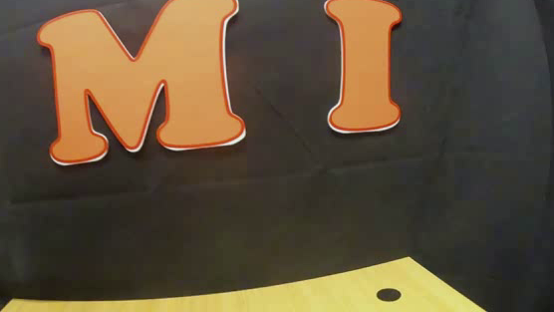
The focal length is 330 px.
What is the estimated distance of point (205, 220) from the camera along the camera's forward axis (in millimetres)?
587

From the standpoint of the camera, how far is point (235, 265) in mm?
633

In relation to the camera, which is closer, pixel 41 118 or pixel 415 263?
pixel 41 118

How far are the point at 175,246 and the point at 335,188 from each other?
0.348m

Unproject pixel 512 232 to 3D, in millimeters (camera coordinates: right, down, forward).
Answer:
(642, 218, 671)

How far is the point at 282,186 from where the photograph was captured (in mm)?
601

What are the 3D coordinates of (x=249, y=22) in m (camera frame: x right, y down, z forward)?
(-0.047, -0.261, 0.503)

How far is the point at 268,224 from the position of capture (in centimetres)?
61.9

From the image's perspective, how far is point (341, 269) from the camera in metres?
0.699

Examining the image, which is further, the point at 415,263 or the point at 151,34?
the point at 415,263

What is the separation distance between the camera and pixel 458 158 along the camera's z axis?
2.218 ft

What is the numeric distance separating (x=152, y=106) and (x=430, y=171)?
0.606 meters

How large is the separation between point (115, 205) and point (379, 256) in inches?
23.94

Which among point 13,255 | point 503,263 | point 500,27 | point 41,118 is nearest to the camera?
point 41,118

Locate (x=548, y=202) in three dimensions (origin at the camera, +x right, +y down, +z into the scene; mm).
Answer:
(749, 122, 635)

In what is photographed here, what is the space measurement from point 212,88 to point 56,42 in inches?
11.98

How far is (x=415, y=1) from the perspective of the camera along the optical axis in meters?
0.572

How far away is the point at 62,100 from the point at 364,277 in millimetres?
748

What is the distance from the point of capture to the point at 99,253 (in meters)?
0.558

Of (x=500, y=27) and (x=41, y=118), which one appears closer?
(x=41, y=118)

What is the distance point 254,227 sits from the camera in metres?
0.614

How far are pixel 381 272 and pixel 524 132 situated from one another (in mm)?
561

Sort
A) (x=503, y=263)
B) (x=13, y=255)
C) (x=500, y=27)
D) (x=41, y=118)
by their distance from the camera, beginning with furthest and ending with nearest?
(x=503, y=263) > (x=500, y=27) > (x=13, y=255) > (x=41, y=118)
